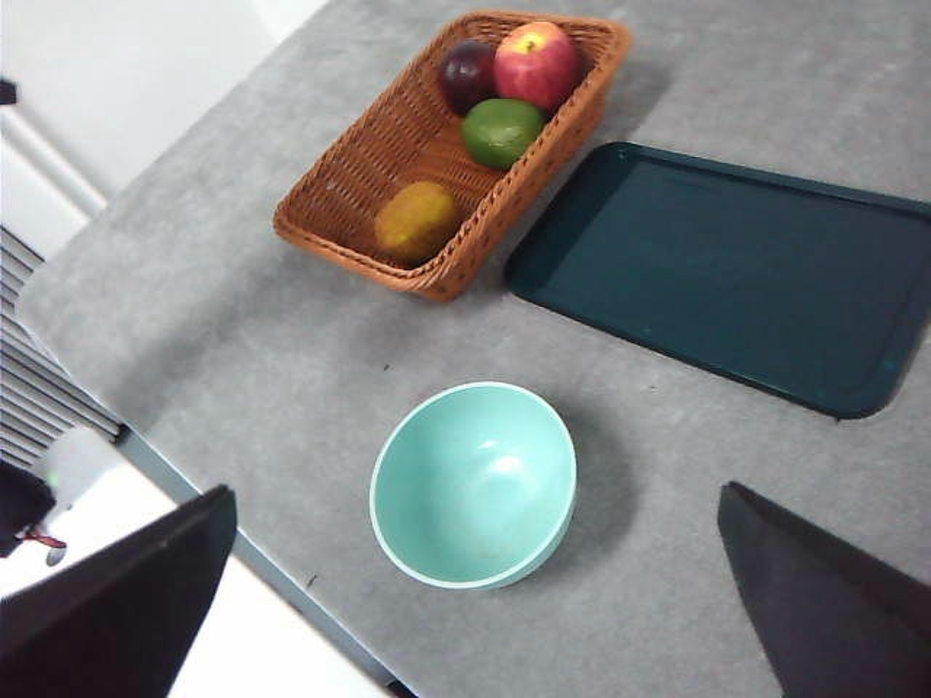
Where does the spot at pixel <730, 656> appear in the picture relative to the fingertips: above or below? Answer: below
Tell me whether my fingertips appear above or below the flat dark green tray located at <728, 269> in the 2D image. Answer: below
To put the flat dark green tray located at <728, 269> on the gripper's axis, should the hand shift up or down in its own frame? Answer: down
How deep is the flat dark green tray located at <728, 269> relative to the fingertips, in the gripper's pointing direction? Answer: 32.5 centimeters
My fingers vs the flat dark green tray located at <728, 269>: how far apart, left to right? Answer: right 16.8 centimeters
